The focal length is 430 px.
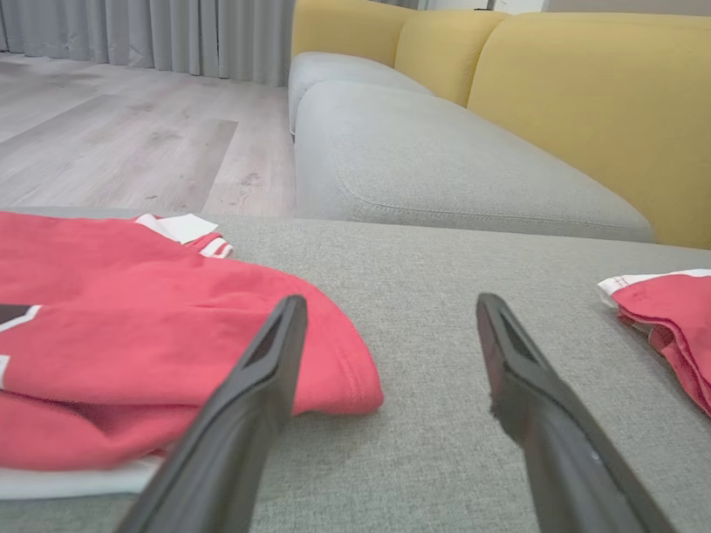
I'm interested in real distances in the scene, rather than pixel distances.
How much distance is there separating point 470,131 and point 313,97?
0.539 m

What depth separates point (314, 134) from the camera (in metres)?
0.936

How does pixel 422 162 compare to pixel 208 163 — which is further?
pixel 208 163

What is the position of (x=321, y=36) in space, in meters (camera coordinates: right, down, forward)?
(-0.197, -1.366, 2.563)

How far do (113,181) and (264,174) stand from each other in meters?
0.471

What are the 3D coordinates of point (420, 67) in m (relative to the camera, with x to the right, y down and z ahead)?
(0.321, -0.980, 2.092)

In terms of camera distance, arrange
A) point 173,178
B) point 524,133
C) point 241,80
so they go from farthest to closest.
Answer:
point 241,80
point 173,178
point 524,133

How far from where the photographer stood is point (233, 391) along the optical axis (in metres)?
0.074

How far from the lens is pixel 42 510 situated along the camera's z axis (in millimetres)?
148

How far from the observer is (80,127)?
1785mm

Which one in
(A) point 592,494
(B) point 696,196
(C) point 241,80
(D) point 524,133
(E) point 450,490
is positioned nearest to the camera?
(A) point 592,494

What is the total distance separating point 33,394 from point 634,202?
911mm

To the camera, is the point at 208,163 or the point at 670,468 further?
the point at 208,163

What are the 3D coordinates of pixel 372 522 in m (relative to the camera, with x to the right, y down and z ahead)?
(0.006, 0.095, 0.154)

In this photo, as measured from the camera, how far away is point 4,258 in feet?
0.665

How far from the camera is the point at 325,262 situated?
0.318 meters

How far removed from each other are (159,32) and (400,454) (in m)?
3.752

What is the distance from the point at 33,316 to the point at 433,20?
224.2 cm

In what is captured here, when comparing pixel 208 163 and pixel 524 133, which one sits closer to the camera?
pixel 524 133

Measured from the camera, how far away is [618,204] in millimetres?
703

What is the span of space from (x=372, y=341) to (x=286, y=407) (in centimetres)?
15.6

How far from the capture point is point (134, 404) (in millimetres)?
153

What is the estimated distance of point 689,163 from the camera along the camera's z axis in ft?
2.189
